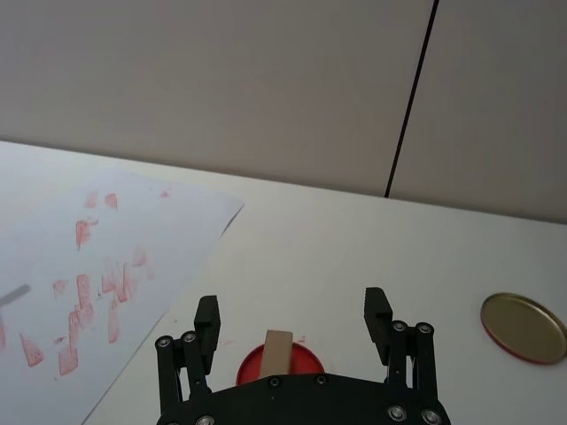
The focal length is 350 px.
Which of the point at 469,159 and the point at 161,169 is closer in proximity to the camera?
the point at 469,159

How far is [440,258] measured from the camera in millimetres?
339

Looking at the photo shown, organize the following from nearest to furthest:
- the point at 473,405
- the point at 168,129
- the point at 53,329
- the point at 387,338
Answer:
1. the point at 387,338
2. the point at 473,405
3. the point at 53,329
4. the point at 168,129

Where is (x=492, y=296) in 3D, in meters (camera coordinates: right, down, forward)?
(0.183, 0.073, 0.302)

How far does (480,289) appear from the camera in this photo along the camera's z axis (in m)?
0.313

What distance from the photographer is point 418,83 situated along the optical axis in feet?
1.076

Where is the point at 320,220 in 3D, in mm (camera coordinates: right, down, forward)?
(40, 8, 378)

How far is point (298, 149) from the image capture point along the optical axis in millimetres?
404

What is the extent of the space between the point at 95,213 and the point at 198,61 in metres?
0.199

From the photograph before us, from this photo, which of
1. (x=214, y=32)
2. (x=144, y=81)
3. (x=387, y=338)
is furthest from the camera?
(x=144, y=81)

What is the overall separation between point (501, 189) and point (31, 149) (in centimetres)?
59.4

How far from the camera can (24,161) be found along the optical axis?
1.478ft

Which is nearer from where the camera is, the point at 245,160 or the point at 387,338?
the point at 387,338

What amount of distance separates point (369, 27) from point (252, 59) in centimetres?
11.7

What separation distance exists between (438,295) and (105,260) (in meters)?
0.308

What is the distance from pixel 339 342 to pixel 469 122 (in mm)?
243

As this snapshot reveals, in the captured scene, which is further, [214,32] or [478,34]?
[214,32]

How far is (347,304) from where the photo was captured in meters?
0.300

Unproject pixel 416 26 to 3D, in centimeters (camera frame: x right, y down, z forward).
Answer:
(11.6, -16.2, 30.0)

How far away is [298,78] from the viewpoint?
35.3cm

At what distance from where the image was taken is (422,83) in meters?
0.327

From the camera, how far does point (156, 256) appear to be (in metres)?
0.336

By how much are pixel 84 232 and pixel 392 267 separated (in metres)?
0.311
